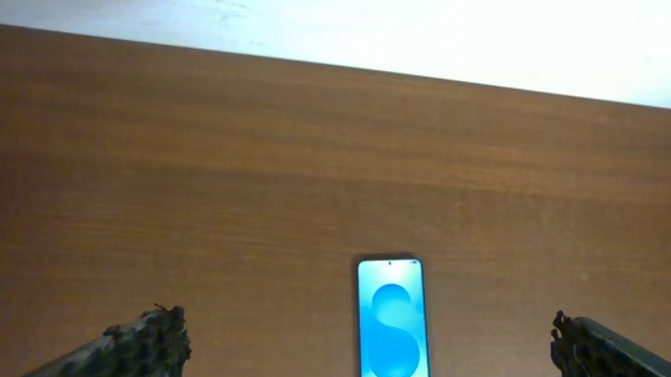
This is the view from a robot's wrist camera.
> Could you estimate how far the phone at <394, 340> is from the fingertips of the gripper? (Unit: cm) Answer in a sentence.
The phone at <394, 340> lies roughly 36.7 centimetres from the fingertips.
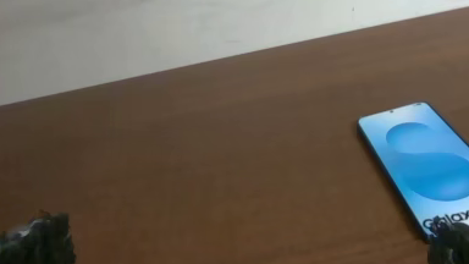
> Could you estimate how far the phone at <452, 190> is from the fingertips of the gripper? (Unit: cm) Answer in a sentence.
The phone at <452, 190> lies roughly 25.6 centimetres from the fingertips.
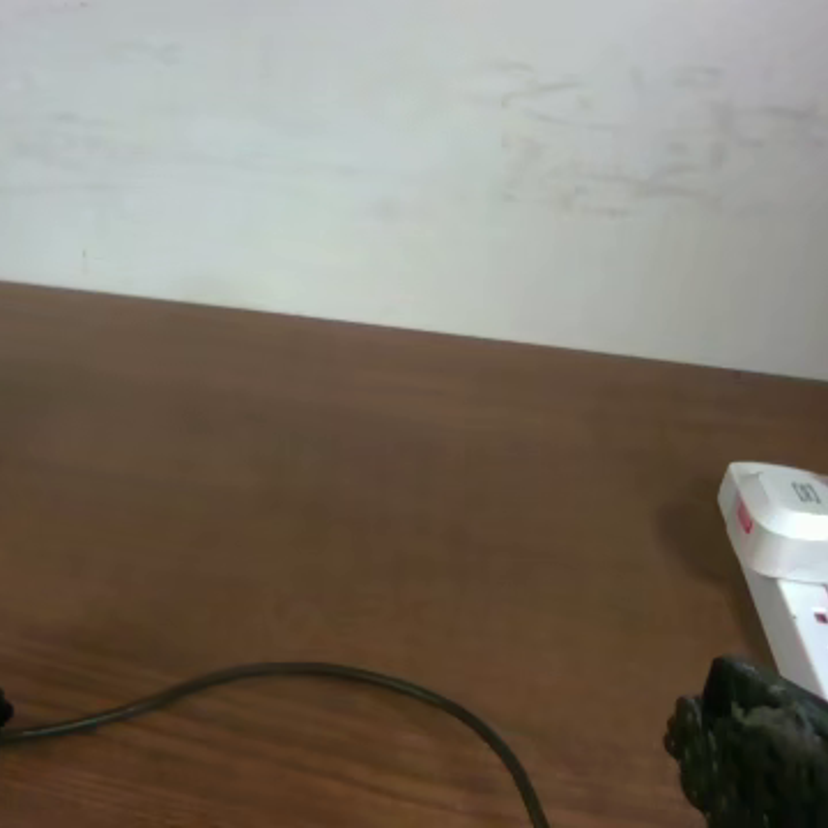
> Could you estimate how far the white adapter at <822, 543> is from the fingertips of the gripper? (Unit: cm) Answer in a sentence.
The white adapter at <822, 543> lies roughly 31.0 centimetres from the fingertips.
